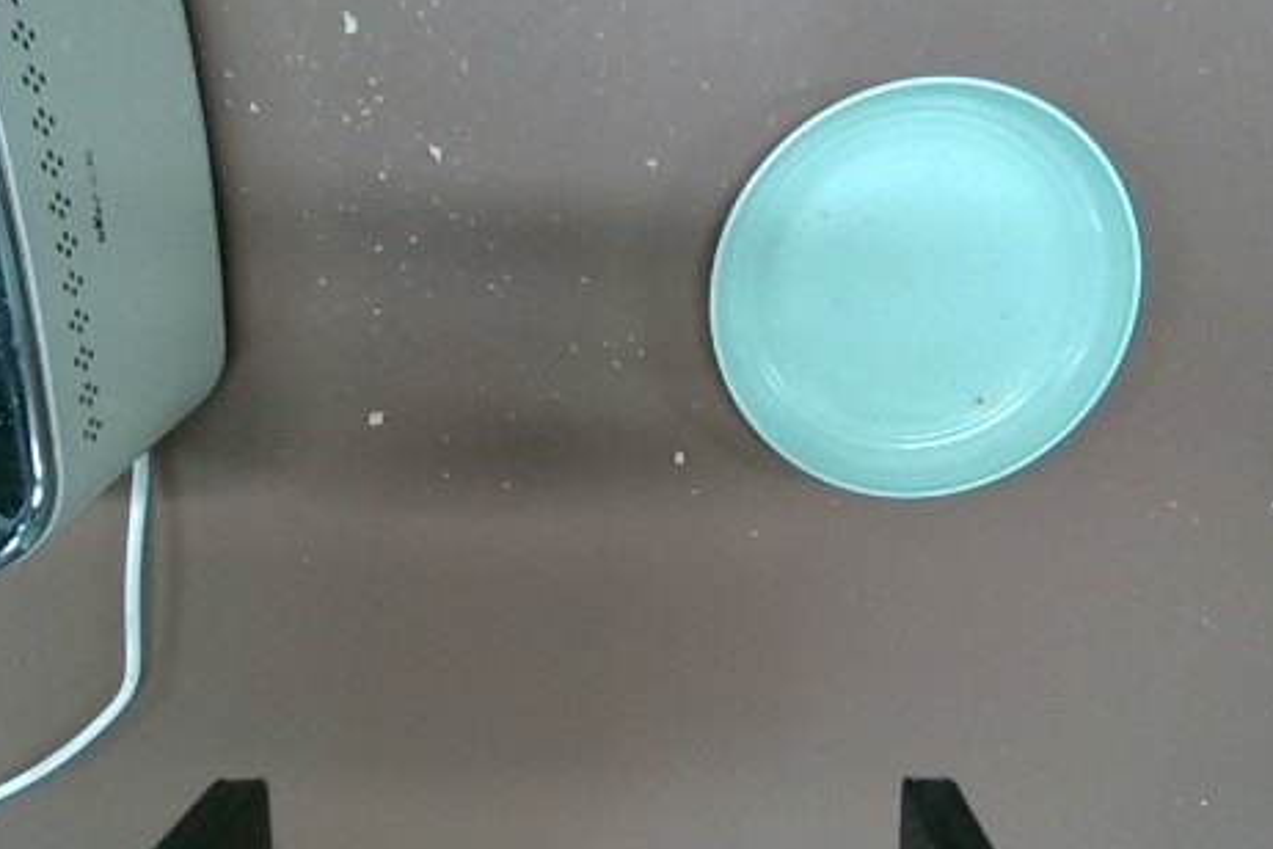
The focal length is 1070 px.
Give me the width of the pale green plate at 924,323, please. 0.202 m
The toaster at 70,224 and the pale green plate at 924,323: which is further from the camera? The pale green plate is further away.
